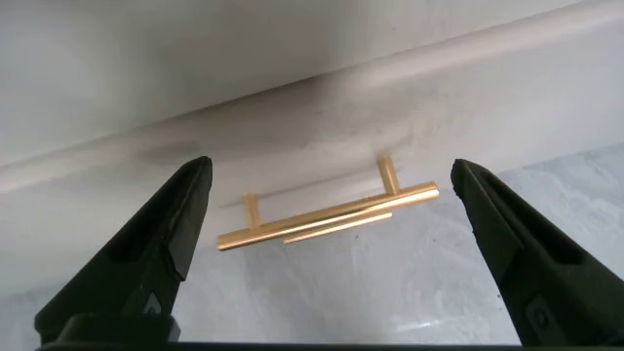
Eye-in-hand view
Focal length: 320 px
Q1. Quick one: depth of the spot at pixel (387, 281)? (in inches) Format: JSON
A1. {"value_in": 23.8}

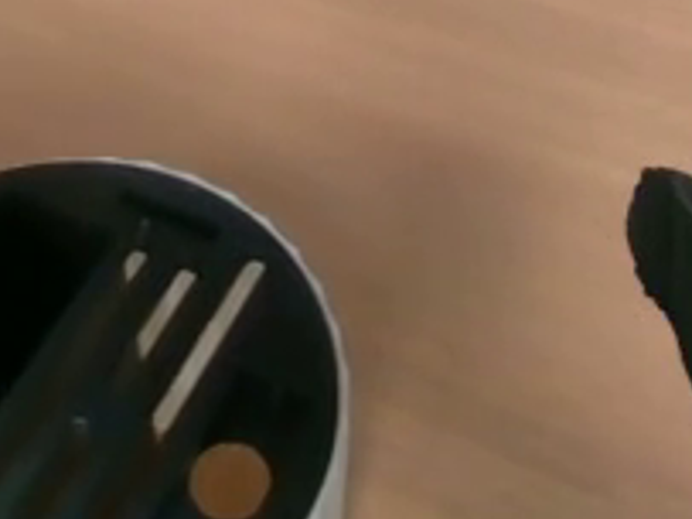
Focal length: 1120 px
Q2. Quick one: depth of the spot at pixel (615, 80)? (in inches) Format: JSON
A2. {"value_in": 24.6}

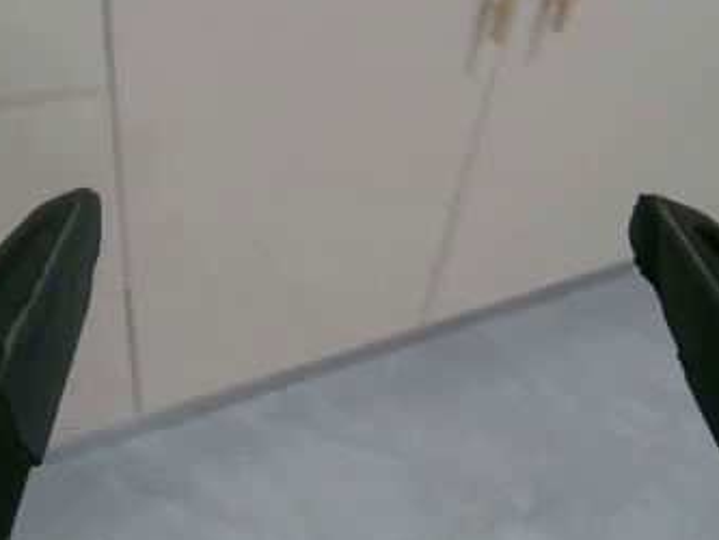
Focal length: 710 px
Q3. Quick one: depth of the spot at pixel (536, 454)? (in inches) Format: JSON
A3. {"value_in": 41.1}

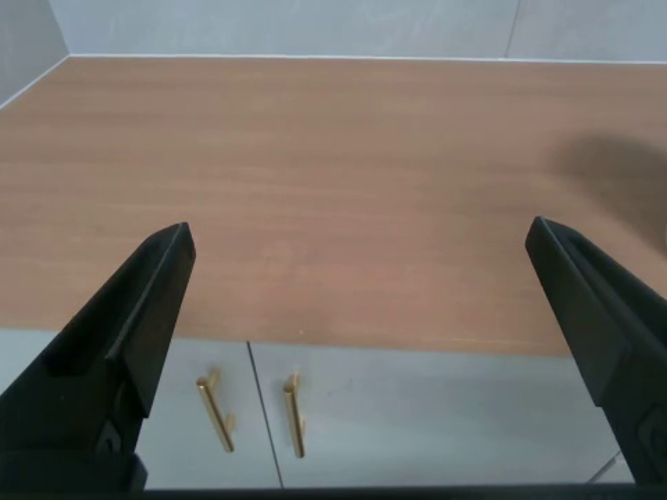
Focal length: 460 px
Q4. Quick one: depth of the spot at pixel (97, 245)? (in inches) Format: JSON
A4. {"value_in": 17.9}

